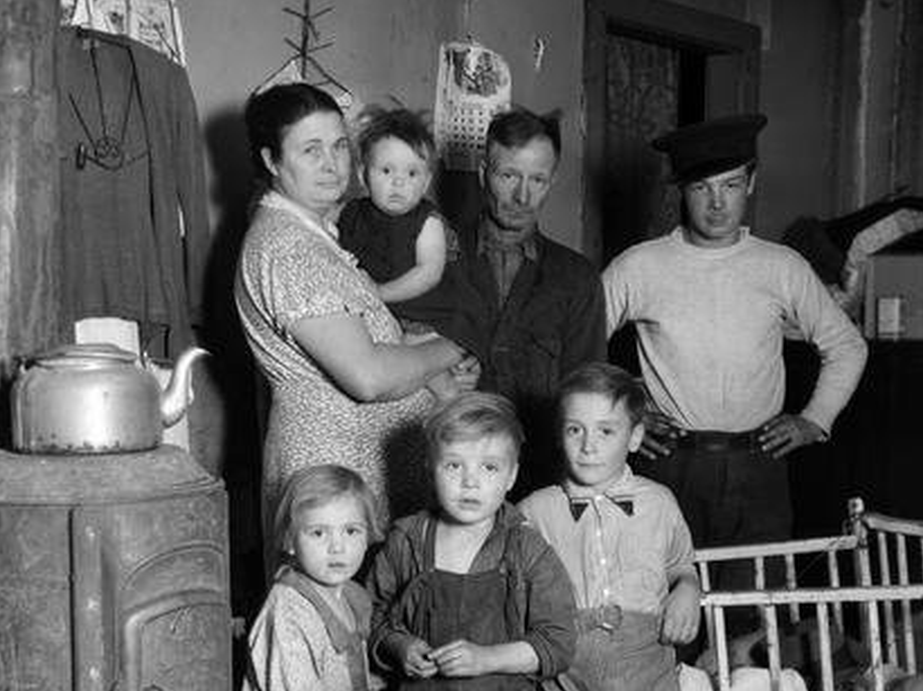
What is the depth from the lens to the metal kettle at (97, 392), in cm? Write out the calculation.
Edges: (11, 398), (192, 398)
Actual size parallel to the image plane ≈ 31.7 cm
Apparent size = 192 - 11 = 181 px
Focal length ≈ 1600 px
Distance = focal length × actual size / apparent size = 1600 × 31.7 / 181 = 280.2 cm
